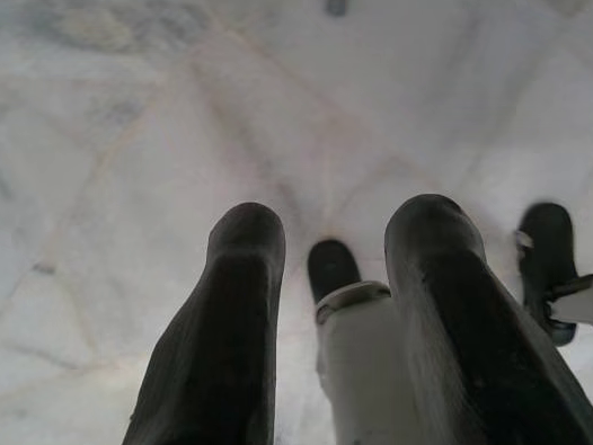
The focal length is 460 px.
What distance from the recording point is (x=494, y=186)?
59.4 cm

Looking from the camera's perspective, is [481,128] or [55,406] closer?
[481,128]

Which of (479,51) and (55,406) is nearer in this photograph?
(479,51)

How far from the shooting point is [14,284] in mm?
630

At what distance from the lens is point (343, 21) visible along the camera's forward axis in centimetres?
57.8

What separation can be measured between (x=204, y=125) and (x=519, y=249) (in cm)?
45.0

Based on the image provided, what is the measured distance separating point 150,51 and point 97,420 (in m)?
0.516

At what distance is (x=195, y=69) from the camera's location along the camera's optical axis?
1.946 ft

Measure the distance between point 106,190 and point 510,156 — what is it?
0.544 m

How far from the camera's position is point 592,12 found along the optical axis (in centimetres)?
56.6

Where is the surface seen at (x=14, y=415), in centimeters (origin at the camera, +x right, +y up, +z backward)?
(-39.9, -27.2, -64.7)

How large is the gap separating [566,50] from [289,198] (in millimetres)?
414

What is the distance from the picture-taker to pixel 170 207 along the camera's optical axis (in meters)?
0.611

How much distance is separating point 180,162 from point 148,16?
0.199 metres

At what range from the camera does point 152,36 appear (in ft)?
1.942

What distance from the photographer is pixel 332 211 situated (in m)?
0.605

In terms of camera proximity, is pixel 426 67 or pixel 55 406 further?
pixel 55 406

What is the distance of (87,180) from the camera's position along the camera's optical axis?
613 millimetres

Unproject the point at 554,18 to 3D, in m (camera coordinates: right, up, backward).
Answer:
(0.336, 0.266, -0.569)

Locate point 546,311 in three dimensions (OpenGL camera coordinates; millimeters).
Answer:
(297, -106, -532)

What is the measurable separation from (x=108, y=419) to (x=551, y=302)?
60.2cm
